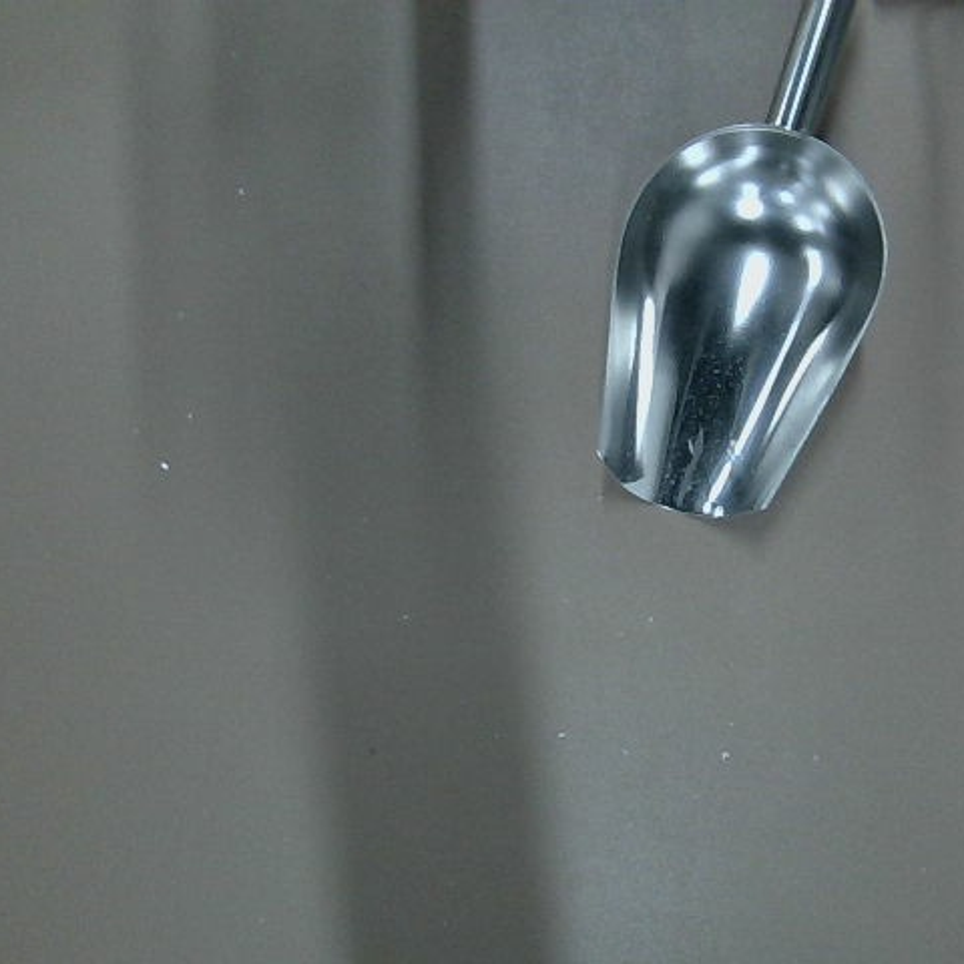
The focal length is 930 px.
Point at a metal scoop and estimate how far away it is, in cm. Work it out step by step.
Location: (752, 250)
Endpoints: (633, 211), (877, 293)
Span in pixels = sqrt((877 - 633)**2 + (293 - 211)**2) = 257 px
Real span ~ 9.7 cm
Depth = focal length * real span / span in pixels = 930 * 9.7 / 257 = 35.1 cm
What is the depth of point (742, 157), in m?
0.341
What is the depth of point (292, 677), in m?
0.388
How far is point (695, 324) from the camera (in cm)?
35.2
